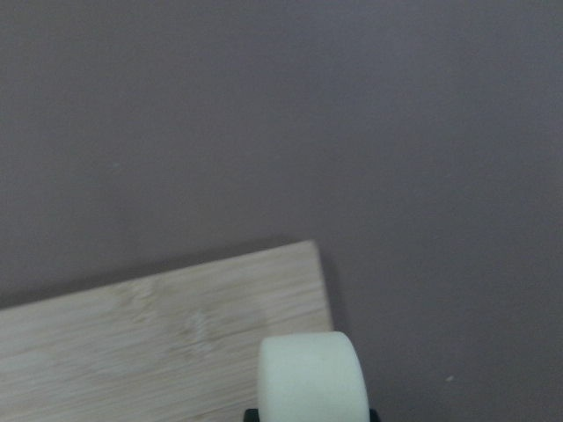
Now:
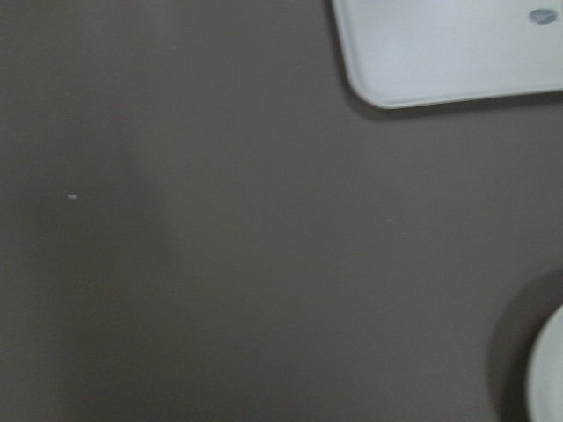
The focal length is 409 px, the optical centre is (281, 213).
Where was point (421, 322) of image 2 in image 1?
out of view
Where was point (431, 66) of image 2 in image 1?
out of view
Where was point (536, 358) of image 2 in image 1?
out of view
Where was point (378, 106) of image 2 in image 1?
out of view
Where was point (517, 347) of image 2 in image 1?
out of view
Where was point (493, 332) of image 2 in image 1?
out of view
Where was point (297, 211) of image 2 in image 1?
out of view
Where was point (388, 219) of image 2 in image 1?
out of view
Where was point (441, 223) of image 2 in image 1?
out of view
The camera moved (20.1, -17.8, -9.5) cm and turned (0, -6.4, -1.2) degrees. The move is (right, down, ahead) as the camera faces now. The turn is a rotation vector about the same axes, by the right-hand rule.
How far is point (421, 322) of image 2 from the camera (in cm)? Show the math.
Same point in image 1: out of view, so can't triangulate
Depth by eye: about 34.4 cm
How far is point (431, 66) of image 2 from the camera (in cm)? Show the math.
Same point in image 1: out of view, so can't triangulate
Depth by eye: about 37.2 cm
